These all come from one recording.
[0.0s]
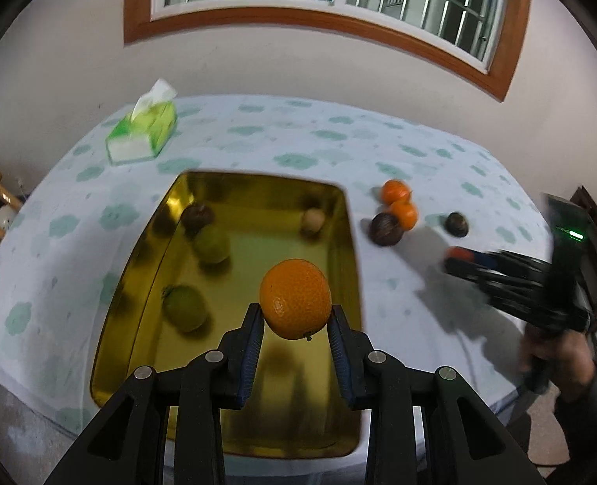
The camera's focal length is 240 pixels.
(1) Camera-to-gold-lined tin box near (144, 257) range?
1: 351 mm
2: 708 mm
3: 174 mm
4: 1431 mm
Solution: 3
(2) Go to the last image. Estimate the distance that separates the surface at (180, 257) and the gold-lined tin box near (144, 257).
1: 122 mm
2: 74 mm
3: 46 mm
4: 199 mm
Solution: 3
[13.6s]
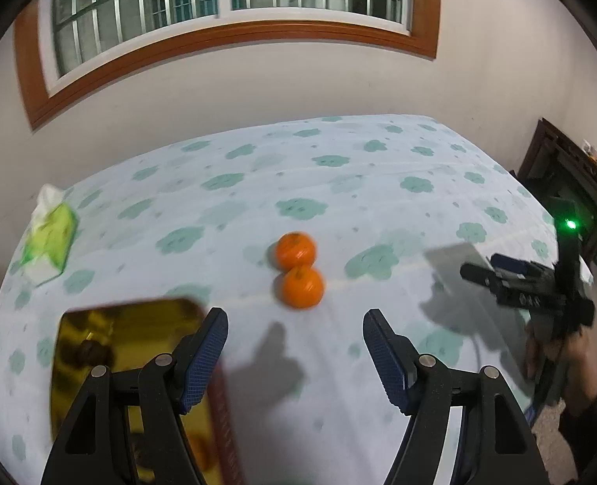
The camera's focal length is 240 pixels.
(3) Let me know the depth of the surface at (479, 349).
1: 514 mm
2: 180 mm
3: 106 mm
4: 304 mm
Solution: 2
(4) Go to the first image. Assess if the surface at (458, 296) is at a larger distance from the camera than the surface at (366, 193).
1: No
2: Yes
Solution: 1
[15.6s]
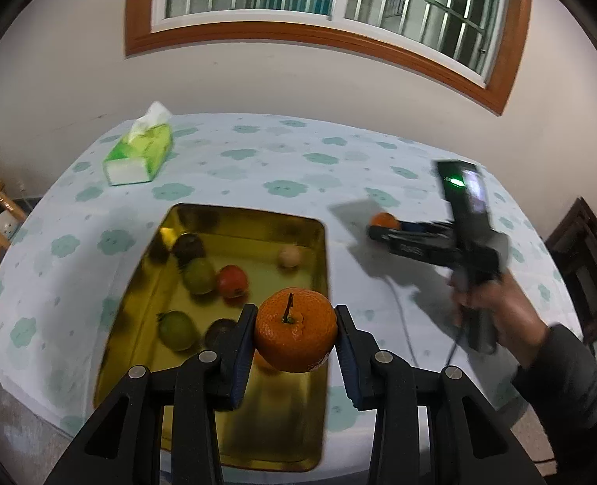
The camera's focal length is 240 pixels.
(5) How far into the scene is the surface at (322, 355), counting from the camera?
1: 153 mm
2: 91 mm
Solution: 2
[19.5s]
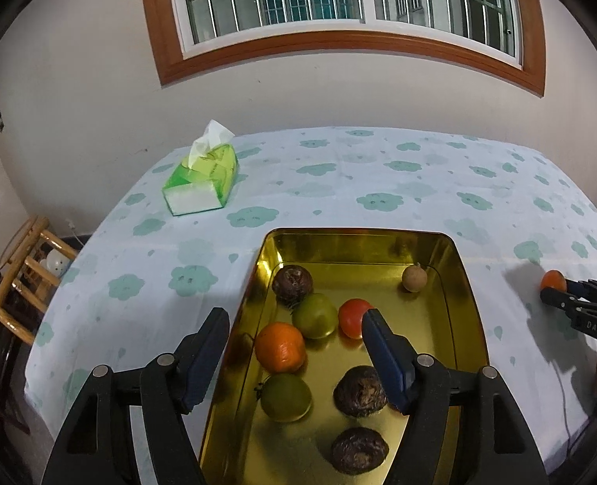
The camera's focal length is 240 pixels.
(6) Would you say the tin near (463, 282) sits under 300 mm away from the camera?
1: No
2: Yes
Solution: 2
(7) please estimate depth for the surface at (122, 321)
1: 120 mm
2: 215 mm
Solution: 2
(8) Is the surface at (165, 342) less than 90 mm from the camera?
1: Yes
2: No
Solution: 2
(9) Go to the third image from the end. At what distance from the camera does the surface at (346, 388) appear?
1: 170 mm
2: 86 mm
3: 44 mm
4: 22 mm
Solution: 1
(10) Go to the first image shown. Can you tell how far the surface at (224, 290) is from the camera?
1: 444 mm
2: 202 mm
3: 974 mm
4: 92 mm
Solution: 2
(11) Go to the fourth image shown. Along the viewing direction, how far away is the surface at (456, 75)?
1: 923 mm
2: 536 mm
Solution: 2
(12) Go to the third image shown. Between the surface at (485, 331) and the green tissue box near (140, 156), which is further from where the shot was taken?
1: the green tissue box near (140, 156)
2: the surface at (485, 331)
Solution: 1
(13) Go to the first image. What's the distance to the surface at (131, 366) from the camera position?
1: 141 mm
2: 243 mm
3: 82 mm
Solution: 1
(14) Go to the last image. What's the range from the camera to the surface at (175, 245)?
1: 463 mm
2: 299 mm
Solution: 2
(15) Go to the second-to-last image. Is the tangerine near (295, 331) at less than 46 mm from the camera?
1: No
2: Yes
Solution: 1
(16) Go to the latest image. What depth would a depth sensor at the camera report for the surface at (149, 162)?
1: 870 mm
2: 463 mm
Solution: 1
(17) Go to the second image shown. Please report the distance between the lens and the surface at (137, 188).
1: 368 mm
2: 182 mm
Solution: 1
